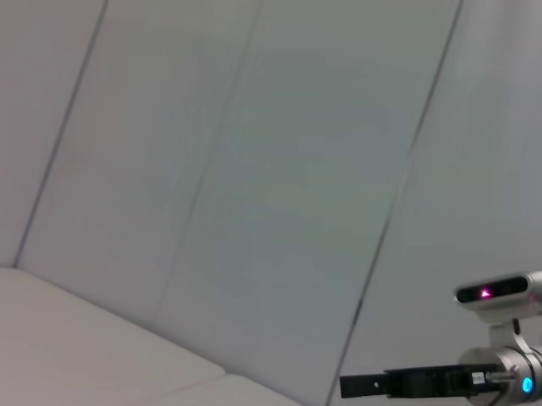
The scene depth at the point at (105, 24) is 117.6 centimetres.
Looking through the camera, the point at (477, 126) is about 86.0 centimetres away.
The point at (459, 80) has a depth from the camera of 88.4 centimetres.
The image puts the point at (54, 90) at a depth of 111.6 centimetres.
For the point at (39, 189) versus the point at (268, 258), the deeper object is the point at (39, 189).
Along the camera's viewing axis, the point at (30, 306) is 94.6 centimetres out.
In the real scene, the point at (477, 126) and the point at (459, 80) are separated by 8.7 centimetres, point to point.
